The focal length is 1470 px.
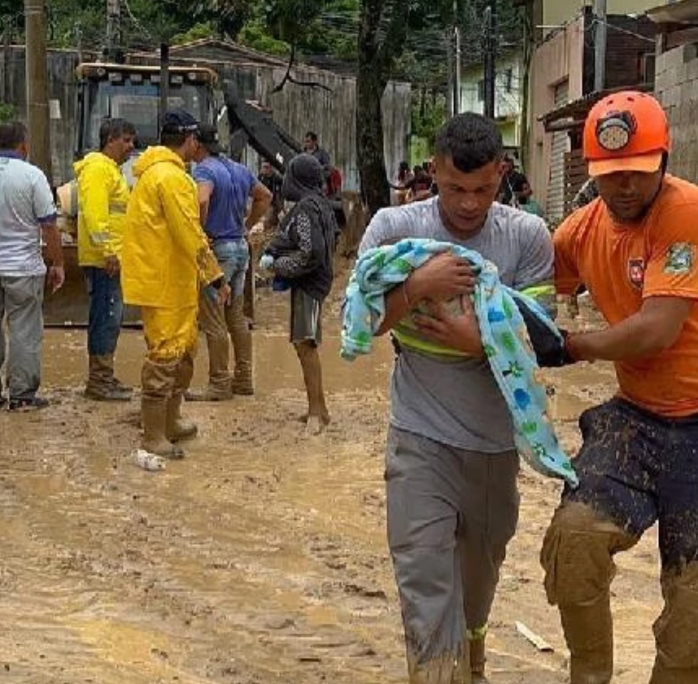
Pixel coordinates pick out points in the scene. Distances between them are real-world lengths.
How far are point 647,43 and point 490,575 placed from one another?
85.5ft

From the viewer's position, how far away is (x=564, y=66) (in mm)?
32177

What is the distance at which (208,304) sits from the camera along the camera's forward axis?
9.76 metres

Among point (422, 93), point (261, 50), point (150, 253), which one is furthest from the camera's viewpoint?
point (422, 93)

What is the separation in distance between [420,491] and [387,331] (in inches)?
17.3

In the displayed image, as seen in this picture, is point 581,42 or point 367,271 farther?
point 581,42

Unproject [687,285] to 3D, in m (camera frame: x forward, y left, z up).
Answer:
(3.68, -0.85, 0.14)

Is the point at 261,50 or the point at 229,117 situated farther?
the point at 261,50

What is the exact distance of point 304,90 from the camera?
33215 mm

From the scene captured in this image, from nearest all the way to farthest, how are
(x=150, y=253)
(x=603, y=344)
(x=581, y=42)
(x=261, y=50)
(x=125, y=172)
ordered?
(x=603, y=344) → (x=150, y=253) → (x=125, y=172) → (x=581, y=42) → (x=261, y=50)

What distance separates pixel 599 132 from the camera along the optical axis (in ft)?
12.3

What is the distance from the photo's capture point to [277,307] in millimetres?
17469

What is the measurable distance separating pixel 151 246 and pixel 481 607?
4.21 metres

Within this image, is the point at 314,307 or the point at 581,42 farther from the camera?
the point at 581,42

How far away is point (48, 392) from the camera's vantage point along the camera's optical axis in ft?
34.9

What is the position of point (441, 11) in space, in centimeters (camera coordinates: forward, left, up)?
(2739, -171, 611)

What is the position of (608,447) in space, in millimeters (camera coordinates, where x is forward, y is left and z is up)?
(3912, -692, -282)

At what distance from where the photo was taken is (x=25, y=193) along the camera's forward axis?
31.7 feet

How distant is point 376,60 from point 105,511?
67.2ft

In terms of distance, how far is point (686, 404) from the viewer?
384cm

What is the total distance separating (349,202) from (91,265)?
55.4ft

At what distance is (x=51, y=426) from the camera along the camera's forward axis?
931 cm

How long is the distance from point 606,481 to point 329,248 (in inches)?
216
